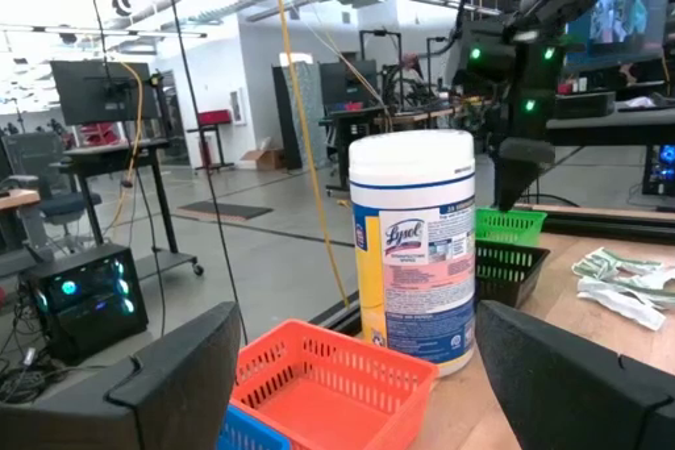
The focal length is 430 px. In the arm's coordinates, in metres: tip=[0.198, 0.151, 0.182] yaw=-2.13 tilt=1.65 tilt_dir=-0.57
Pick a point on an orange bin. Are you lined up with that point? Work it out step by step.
Orange bin: pixel (332, 388)
Where the gripper would land if lowered vertically: below the image
Gap right in the image ≈ -0.019 m
Gap up in the image ≈ 0.230 m
Image right, in the arm's axes = (cos(yaw), sin(yaw)) = (cos(-2.13), sin(-2.13)) = (-0.531, -0.848)
Image up, in the arm's axes = (-sin(yaw), cos(yaw)) = (0.848, -0.531)
Move = gap right · image right + gap up · image up = -0.019 · (-0.531, -0.848) + 0.230 · (0.848, -0.531) = (0.205, -0.106) m
New position = tip + move = (0.198, 0.151) + (0.205, -0.106) = (0.403, 0.045) m
Distance to move = √(0.205² + (-0.106)²) = 0.231 m
Lined up (within 0.02 m)? 0.231 ≥ 0.02, so no
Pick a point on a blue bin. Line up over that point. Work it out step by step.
Blue bin: pixel (253, 449)
Where the gripper would land if lowered vertically: below the image
Gap right in the image ≈ -0.069 m
Gap up in the image ≈ 0.123 m
Image right, in the arm's axes = (cos(yaw), sin(yaw)) = (cos(-2.13), sin(-2.13)) = (-0.531, -0.848)
Image up, in the arm's axes = (-sin(yaw), cos(yaw)) = (0.848, -0.531)
Move = gap right · image right + gap up · image up = -0.069 · (-0.531, -0.848) + 0.123 · (0.848, -0.531) = (0.141, -0.007) m
New position = tip + move = (0.198, 0.151) + (0.141, -0.007) = (0.339, 0.144) m
Distance to move = √(0.141² + (-0.007)²) = 0.141 m
Already lined up (within 0.02 m)? 0.141 ≥ 0.02, so no
